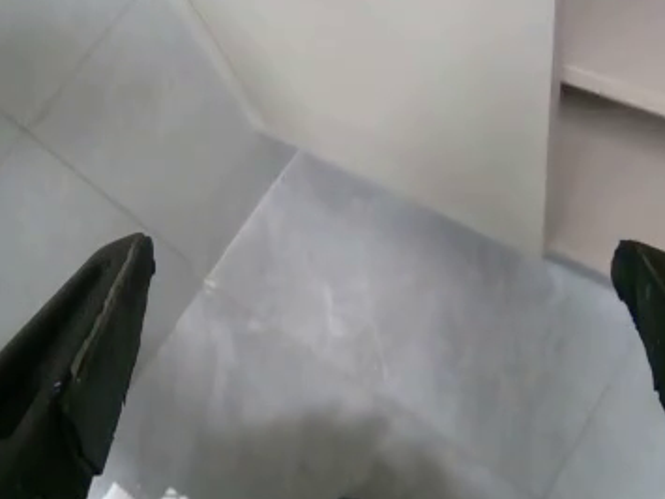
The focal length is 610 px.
Between point (566, 317) and point (255, 291), what's closest to the camera? Answer: Should be point (566, 317).
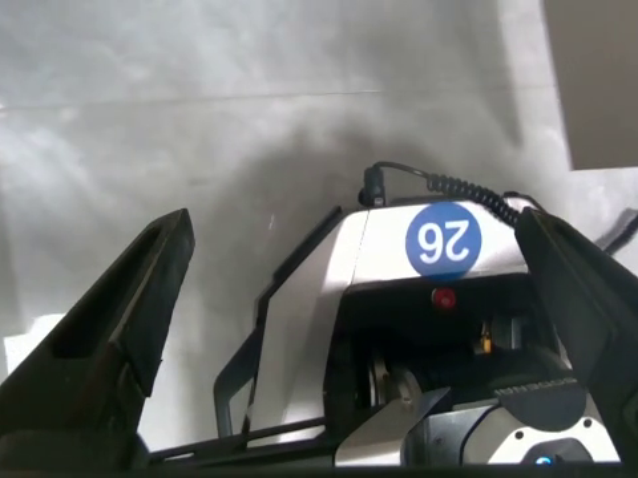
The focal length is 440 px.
Between point (282, 52) and point (628, 104), what's closest to the camera? Answer: Should be point (628, 104).
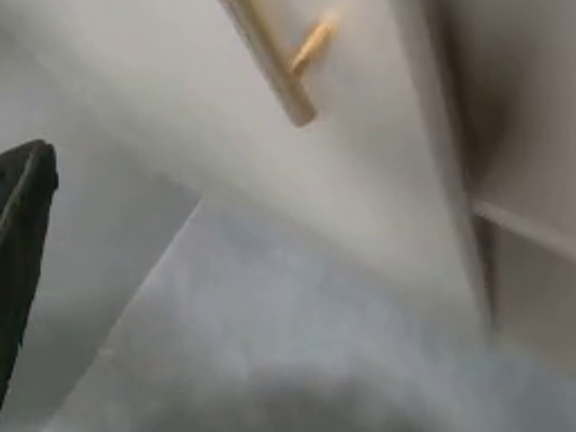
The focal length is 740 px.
Between point (520, 356) and point (268, 268), what's closest to the camera? Answer: Should be point (520, 356).
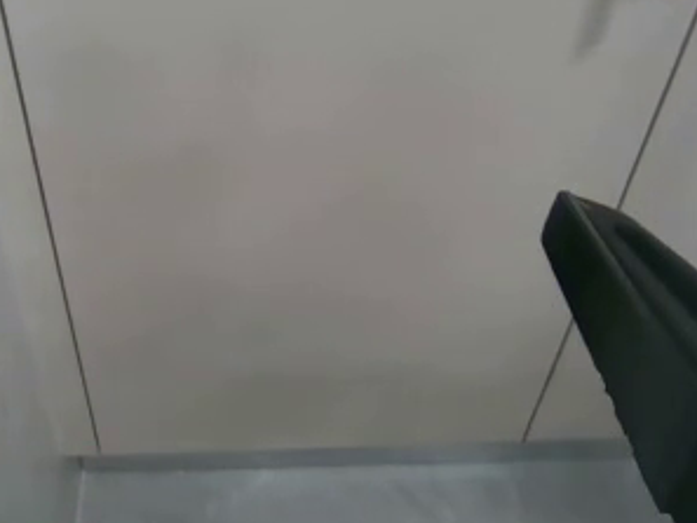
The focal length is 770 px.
Between point (191, 127) and point (393, 411), what's closest to the camera? Answer: Should be point (191, 127).
